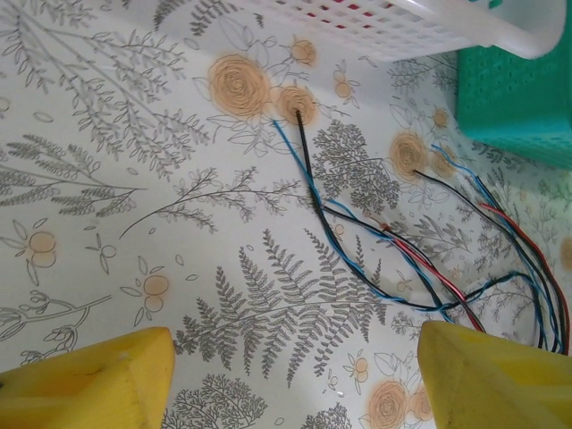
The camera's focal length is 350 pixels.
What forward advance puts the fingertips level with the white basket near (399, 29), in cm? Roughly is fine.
16cm.
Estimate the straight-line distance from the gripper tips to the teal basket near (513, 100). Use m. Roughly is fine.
0.25m.
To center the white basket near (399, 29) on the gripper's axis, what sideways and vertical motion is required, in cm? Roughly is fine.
Right: 6cm; up: 8cm.
